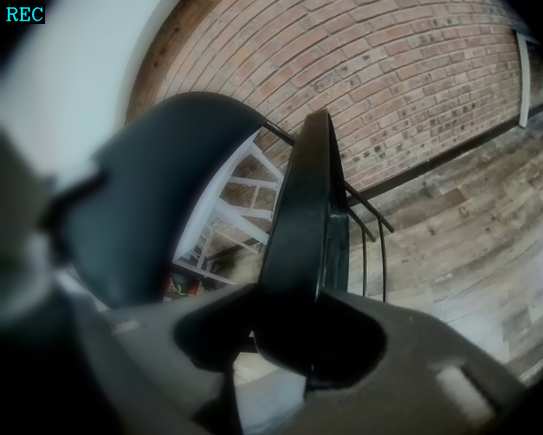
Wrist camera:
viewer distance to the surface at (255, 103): 49.5 centimeters
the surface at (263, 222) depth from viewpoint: 113.4 centimeters
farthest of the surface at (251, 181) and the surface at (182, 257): The surface at (182, 257)
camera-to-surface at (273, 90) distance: 44.3 centimeters
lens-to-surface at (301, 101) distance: 46.6 centimeters
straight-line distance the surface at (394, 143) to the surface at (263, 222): 102.4 centimeters
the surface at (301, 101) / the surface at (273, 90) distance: 12.3 centimeters
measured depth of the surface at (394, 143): 49.9 centimeters
